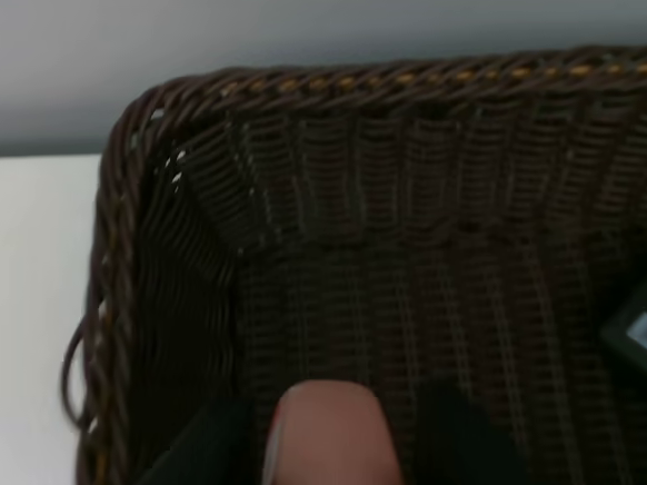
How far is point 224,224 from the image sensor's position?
297 mm

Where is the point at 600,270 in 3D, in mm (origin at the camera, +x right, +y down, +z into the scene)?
(131, 13, 322)

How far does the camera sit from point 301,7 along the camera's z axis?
31.5cm

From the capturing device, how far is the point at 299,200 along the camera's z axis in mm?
297

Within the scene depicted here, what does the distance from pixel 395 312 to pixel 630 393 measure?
10.9cm

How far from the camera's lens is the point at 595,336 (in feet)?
1.020

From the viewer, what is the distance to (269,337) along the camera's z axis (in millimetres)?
307

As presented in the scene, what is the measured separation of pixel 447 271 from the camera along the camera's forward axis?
1.051 ft

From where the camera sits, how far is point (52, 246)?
0.346 metres

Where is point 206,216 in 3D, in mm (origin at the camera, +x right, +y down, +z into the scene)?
(-49, -11, 282)

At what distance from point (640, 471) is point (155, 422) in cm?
20.6

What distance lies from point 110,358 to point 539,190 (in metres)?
0.198

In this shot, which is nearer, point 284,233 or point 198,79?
point 198,79

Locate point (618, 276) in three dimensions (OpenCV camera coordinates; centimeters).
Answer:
(13.9, 1.6, 32.1)

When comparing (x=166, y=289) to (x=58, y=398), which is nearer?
(x=166, y=289)

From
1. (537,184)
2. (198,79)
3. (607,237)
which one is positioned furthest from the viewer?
(607,237)

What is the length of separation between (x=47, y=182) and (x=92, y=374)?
19.4cm

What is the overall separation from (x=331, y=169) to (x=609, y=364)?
15.3cm

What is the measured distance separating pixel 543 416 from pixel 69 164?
273 millimetres

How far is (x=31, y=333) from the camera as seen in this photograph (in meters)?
0.331

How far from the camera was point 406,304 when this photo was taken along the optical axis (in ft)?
1.032

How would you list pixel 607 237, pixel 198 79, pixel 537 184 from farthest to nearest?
pixel 607 237, pixel 537 184, pixel 198 79

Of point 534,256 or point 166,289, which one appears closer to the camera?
point 166,289
